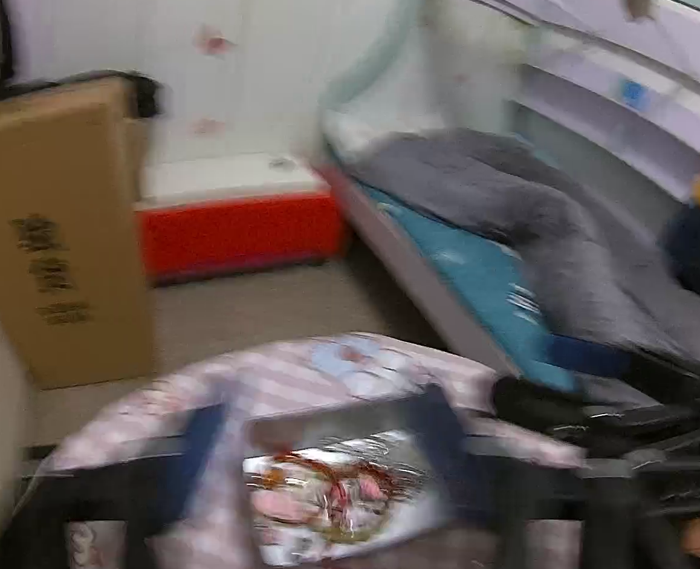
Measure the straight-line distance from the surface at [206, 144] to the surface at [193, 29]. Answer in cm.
47.7
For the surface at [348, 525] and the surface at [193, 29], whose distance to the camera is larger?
surface at [193, 29]
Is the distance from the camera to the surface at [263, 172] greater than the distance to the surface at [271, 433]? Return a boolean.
True
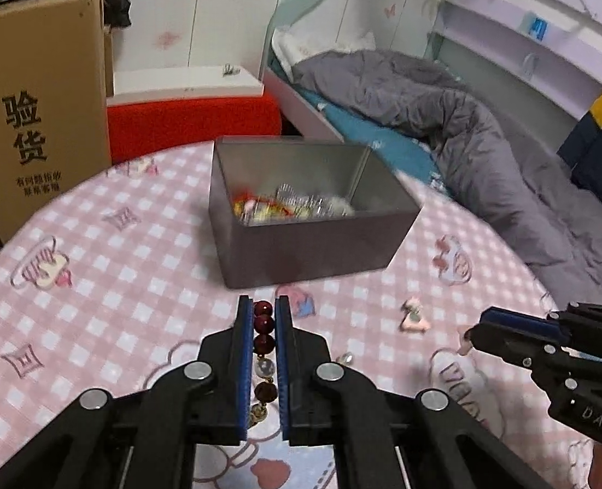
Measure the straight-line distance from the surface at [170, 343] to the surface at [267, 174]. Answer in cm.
16.0
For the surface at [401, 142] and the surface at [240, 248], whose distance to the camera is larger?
surface at [401, 142]
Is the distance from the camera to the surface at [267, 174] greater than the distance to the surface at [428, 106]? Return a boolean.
False
